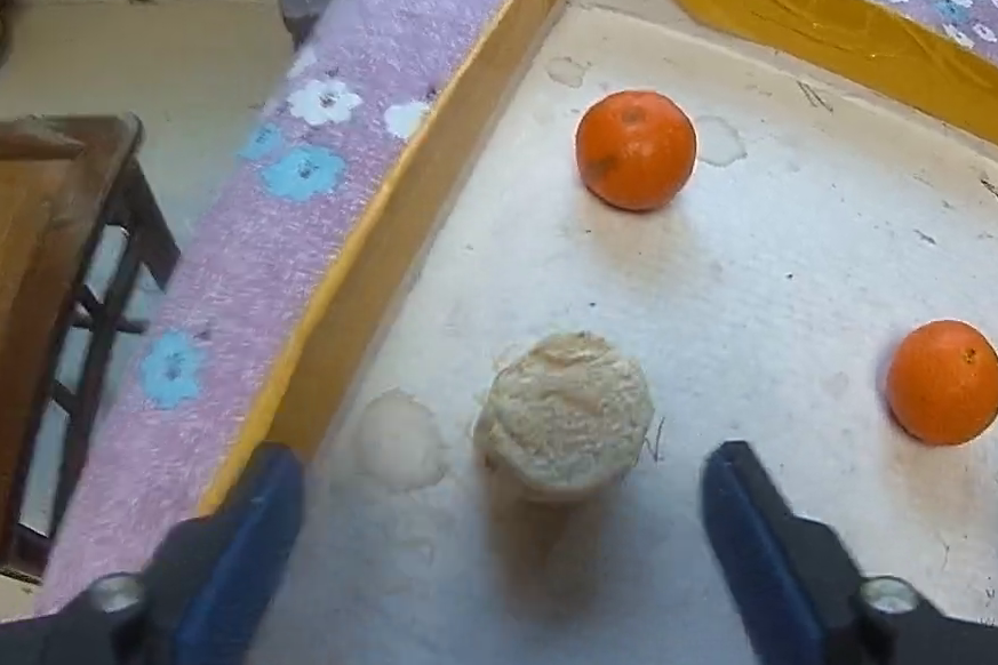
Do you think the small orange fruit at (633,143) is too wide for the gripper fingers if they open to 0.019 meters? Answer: yes
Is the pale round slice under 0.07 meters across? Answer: yes
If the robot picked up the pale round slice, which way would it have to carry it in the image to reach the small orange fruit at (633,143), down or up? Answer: up
